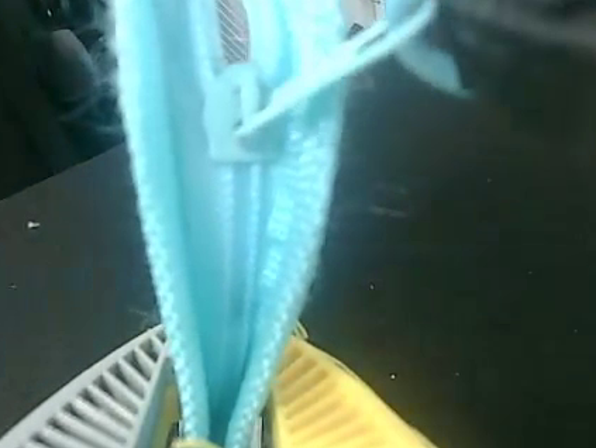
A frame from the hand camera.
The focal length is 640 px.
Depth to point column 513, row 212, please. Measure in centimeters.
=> The depth is 34.7 cm.
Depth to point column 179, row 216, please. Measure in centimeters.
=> The depth is 10.1 cm.
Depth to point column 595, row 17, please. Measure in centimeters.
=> The depth is 7.5 cm.
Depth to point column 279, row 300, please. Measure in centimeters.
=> The depth is 10.5 cm.
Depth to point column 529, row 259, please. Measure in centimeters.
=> The depth is 32.1 cm.
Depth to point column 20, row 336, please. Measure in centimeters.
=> The depth is 37.9 cm.
